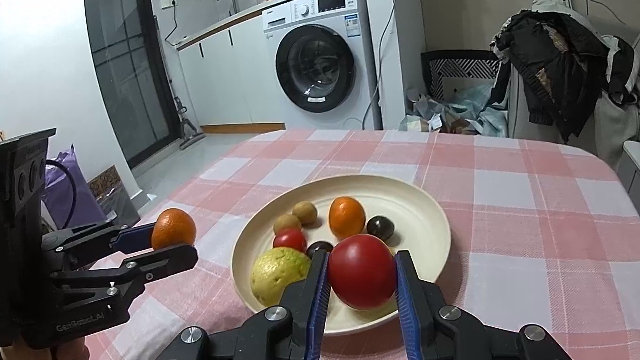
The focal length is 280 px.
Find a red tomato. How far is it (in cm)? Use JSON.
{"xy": [361, 270], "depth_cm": 10.6}
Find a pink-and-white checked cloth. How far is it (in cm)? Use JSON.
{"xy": [551, 243], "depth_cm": 22.3}
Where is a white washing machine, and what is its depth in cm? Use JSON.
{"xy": [318, 37], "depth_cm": 125.4}
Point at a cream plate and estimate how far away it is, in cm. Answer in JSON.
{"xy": [417, 216], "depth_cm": 27.4}
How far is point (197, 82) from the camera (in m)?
2.055
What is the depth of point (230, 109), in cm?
205.6
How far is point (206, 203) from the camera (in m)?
0.381
